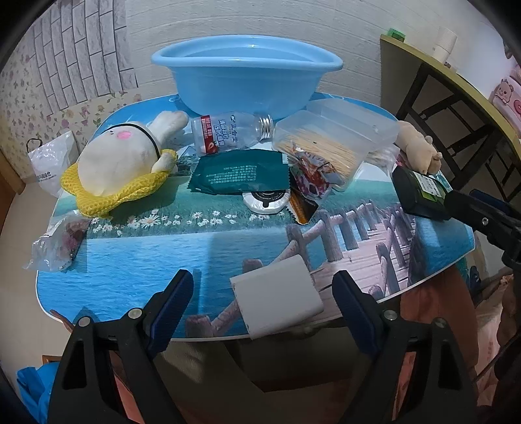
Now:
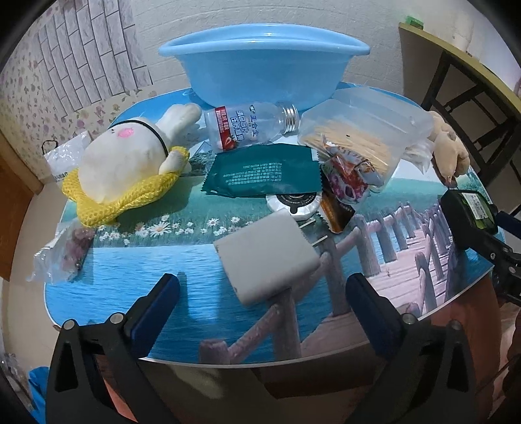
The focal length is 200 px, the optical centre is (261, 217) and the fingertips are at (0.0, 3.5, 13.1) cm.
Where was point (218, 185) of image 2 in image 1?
[202, 183]
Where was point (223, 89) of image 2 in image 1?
[207, 98]
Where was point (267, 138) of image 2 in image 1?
[245, 144]
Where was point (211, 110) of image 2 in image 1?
[197, 118]
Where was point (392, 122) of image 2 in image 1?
[357, 130]
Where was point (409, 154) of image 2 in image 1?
[374, 158]
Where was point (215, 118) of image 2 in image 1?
[200, 125]
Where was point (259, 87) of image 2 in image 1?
[239, 98]
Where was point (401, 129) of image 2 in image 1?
[366, 136]
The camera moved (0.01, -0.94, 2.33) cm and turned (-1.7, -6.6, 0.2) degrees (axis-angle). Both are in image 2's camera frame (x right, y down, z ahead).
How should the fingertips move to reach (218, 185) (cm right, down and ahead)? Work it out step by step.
In image 1: (202, 183)
Lens distortion: small
Without the rotation = (202, 183) rotated by (1.7, 6.6, -0.2) degrees = (226, 178)
Disparity in x = 226 - 218 = 8 px, too small to triangulate
Depth ≈ 13.9 cm
Right of the camera = (x - centre x) · depth / focal length = (218 - 261) · 13.9 / 200 = -3.0 cm
Down from the camera = (y - centre y) · depth / focal length = (185 - 217) · 13.9 / 200 = -2.2 cm
Offset = (right, down, depth) - fingertips = (-3.0, -2.2, 13.9) - (0.0, 3.5, 13.1) = (-3.0, -5.7, 0.8) cm
Would closing now pinch that exact spot? no
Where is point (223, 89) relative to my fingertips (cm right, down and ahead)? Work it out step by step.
In image 1: (207, 98)
Lens distortion: too large to triangulate
Depth ≈ 16.4 cm
Right of the camera ≈ -3.8 cm
Down from the camera ≈ -12.5 cm
Offset = (right, down, depth) - fingertips = (-3.8, -12.5, 16.4) - (0.0, 3.5, 13.1) = (-3.8, -16.0, 3.3) cm
Would closing now pinch that exact spot? no
